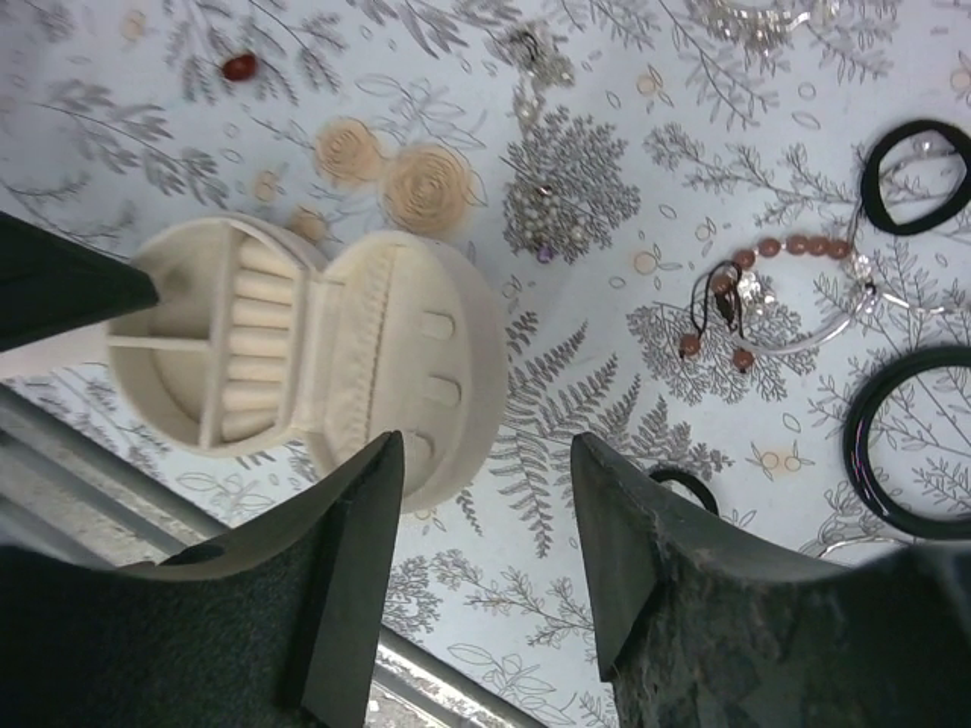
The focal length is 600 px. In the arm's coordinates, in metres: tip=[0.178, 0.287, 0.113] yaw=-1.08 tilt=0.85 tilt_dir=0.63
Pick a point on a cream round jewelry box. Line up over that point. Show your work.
Cream round jewelry box: at (270, 345)
Spot straight below the gripper: (531, 405)
Gap right in the picture ~ -0.098 m
Gap up in the picture ~ 0.025 m
Picture right, in the arm's axes = (cos(yaw), sin(yaw)) = (cos(-1.08), sin(-1.08)) = (0.471, -0.882)
Picture up, in the arm's axes = (-sin(yaw), cos(yaw)) = (0.882, 0.471)
Move = gap right * picture right + gap up * picture up = -0.098 * (0.471, -0.882) + 0.025 * (0.882, 0.471) = (-0.024, 0.098) m
Target = tip + move = (0.178, 0.287) + (-0.024, 0.098) = (0.154, 0.385) m
Distance to move = sqrt((-0.024)**2 + 0.098**2) = 0.101 m
Lined up already (within 0.02 m)? 0.101 >= 0.02, so no
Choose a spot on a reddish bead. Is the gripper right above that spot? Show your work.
Reddish bead: at (237, 69)
Spot straight below the gripper: (531, 405)
Gap right in the picture ~ -0.129 m
Gap up in the picture ~ 0.147 m
Picture right, in the arm's axes = (cos(yaw), sin(yaw)) = (cos(-1.08), sin(-1.08)) = (0.471, -0.882)
Picture up, in the arm's axes = (-sin(yaw), cos(yaw)) = (0.882, 0.471)
Move = gap right * picture right + gap up * picture up = -0.129 * (0.471, -0.882) + 0.147 * (0.882, 0.471) = (0.069, 0.183) m
Target = tip + move = (0.178, 0.287) + (0.069, 0.183) = (0.247, 0.470) m
Distance to move = sqrt(0.069**2 + 0.183**2) = 0.196 m
Lined up (within 0.02 m)? 0.196 >= 0.02, so no
